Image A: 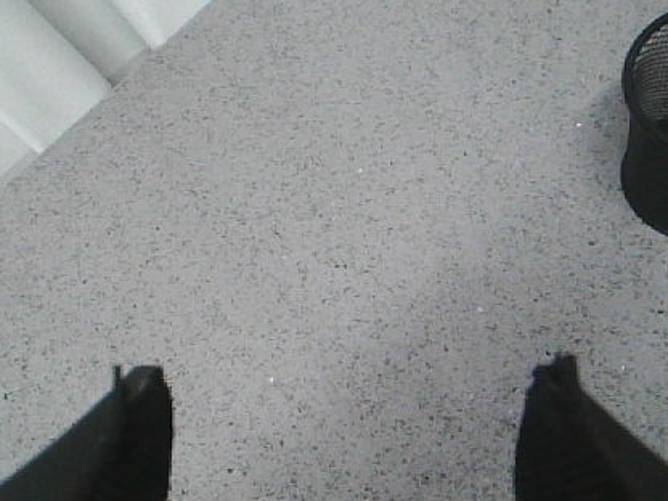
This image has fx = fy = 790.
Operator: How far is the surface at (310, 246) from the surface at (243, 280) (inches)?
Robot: 1.8 in
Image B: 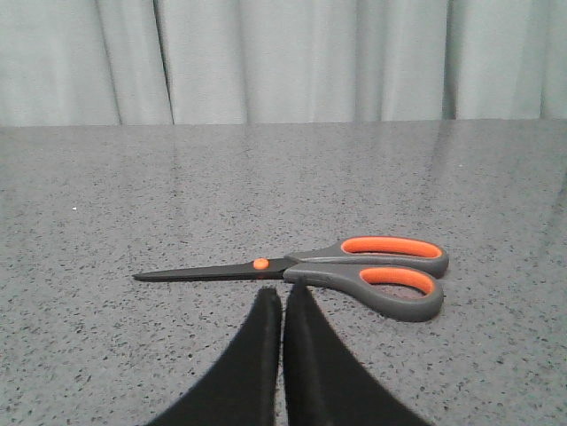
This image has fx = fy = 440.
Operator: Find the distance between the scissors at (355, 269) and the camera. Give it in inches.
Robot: 10.7 in
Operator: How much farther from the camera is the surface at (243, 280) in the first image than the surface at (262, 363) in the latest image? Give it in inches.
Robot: 15.8 in
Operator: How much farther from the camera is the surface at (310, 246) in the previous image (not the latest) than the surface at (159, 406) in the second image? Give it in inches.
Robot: 11.3 in
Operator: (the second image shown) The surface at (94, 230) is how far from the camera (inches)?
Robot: 13.3 in
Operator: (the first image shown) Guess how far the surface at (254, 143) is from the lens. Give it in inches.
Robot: 20.4 in
